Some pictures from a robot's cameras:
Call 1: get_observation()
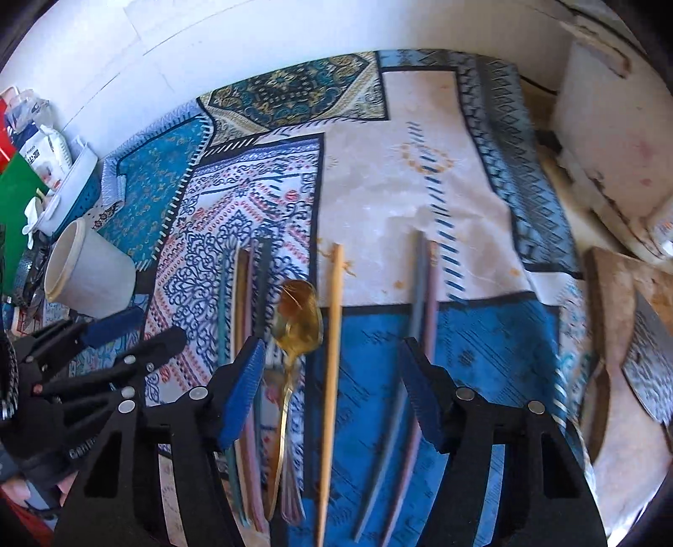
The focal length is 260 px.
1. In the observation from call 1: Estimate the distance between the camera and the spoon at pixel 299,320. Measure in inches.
Approximately 5.9 inches
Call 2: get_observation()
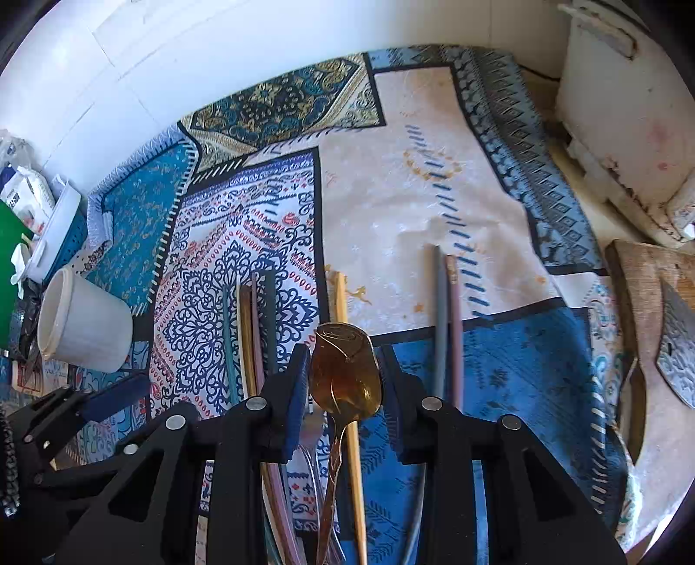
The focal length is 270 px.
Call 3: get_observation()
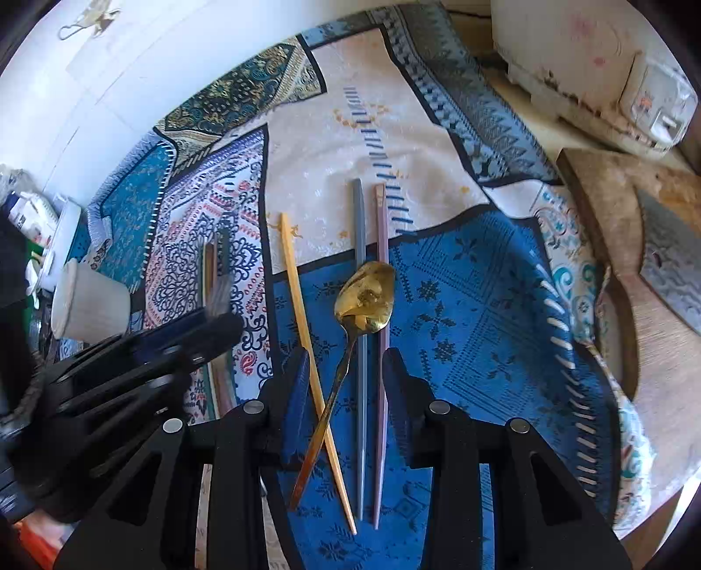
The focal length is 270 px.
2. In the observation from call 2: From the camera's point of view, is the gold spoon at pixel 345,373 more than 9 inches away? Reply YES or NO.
NO
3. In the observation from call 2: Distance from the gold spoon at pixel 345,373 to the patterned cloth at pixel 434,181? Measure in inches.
Approximately 6.8 inches
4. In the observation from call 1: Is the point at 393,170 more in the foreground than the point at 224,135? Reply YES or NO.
YES
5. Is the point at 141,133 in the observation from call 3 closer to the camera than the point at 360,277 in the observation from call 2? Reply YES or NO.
NO
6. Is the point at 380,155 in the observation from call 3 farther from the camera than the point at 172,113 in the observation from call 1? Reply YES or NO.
NO
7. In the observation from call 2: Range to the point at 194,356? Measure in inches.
Approximately 7.2 inches
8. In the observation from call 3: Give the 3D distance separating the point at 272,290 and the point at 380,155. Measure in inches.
Approximately 5.2 inches
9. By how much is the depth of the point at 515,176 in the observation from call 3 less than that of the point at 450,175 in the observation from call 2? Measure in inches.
1.9 inches
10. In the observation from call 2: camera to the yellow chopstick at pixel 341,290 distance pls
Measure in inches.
Approximately 6.9 inches
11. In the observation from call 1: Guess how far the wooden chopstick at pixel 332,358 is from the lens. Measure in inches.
Approximately 6.4 inches
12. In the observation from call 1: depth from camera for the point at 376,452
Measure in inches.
Approximately 5.3 inches
